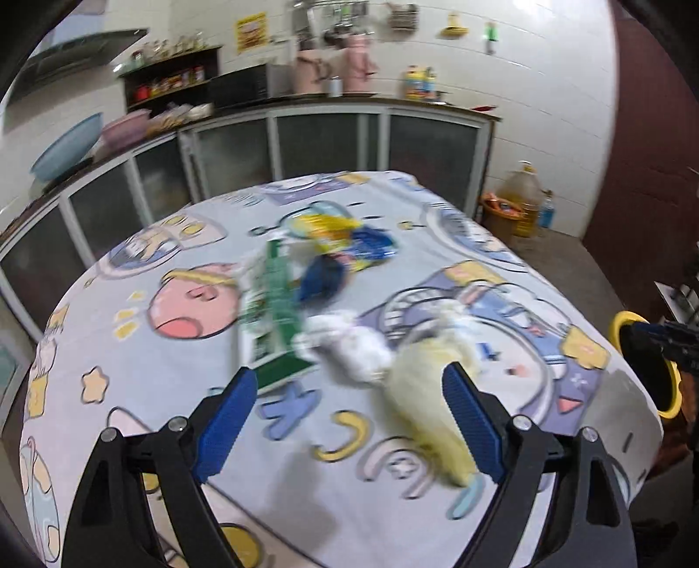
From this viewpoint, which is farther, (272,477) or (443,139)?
(443,139)

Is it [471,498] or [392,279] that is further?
[392,279]

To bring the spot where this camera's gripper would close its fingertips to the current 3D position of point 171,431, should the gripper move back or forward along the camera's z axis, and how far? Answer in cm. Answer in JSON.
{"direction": "back", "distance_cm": 6.9}

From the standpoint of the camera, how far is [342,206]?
0.48 m

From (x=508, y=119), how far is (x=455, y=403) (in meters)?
1.93

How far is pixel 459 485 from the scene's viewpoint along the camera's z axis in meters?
0.15

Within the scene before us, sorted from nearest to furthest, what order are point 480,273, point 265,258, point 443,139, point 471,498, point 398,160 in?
point 471,498, point 265,258, point 480,273, point 443,139, point 398,160

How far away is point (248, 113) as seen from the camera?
1.09 meters

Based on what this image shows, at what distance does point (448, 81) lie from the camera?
3.872 ft

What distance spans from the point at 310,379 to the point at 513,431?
7.37 inches

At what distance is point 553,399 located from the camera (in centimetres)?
19.7

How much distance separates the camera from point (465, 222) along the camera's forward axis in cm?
44.7

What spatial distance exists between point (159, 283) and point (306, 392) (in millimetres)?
278

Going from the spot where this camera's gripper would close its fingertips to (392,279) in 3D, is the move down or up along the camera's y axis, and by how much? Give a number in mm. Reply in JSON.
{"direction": "up", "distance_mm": 57}

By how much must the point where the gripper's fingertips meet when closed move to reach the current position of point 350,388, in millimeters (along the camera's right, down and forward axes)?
(0, 44, 93)

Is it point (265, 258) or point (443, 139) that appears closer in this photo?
point (265, 258)

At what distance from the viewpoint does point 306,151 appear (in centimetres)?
121.6

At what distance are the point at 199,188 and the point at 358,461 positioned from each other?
184.6cm

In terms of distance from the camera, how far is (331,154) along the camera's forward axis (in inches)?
47.42

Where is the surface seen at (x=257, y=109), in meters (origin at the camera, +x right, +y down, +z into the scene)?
(-0.473, -0.969, 1.075)

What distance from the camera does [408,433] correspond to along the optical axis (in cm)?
19.1

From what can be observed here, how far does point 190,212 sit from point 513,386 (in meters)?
0.64

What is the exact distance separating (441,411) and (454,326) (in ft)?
0.26

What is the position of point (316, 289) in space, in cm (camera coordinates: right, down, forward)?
(-3.3, -0.8, 25.8)

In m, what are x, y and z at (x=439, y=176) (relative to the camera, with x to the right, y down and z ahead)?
(0.443, -0.596, 1.179)

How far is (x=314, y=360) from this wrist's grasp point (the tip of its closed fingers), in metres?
0.07

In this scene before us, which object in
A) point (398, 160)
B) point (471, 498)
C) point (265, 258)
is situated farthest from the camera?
point (398, 160)
